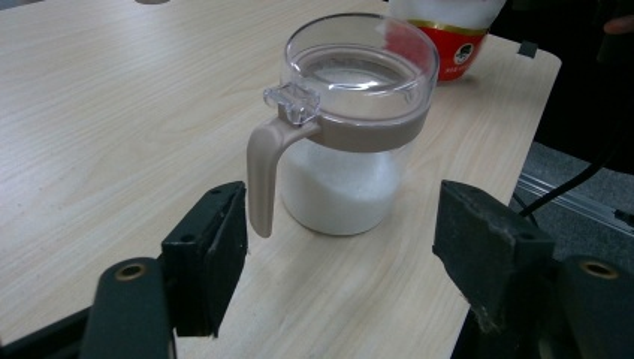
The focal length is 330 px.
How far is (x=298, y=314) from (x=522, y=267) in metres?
0.135

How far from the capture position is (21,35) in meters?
0.354

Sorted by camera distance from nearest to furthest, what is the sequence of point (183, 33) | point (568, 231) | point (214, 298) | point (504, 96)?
point (214, 298) < point (504, 96) < point (183, 33) < point (568, 231)

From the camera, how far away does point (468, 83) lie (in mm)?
365

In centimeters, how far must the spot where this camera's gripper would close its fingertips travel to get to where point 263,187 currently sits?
5.5

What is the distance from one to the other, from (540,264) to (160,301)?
0.075m

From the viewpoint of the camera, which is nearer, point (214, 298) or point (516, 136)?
point (214, 298)

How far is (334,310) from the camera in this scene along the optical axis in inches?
7.14

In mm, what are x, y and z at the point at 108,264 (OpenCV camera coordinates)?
(-122, 49, 188)

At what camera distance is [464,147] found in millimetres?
287

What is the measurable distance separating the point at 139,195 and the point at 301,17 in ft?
1.153

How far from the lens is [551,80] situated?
391 mm

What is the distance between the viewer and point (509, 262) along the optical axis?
68 mm

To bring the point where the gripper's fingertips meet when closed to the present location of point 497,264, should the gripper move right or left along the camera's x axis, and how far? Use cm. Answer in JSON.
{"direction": "right", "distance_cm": 3.0}

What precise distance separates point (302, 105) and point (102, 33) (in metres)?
0.365

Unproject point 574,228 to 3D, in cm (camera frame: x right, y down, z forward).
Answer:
(82.6, 15.5, 103.1)

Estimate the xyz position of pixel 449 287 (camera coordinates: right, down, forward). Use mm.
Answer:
(80, 65, 195)

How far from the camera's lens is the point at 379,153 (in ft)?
0.532

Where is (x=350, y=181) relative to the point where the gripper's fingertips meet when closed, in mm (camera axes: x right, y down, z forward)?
(9, -6, 66)

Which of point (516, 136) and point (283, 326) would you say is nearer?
point (283, 326)

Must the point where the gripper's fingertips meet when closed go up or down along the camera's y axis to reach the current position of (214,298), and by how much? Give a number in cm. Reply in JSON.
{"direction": "down", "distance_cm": 2.0}

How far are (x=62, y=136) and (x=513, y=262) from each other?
0.310 metres

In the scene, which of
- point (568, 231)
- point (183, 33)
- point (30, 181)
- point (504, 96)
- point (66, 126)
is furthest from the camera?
point (568, 231)

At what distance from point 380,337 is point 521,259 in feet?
0.415

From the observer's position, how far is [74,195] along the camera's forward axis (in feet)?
0.713

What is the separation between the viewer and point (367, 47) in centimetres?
18.9

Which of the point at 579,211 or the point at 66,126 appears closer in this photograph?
the point at 66,126
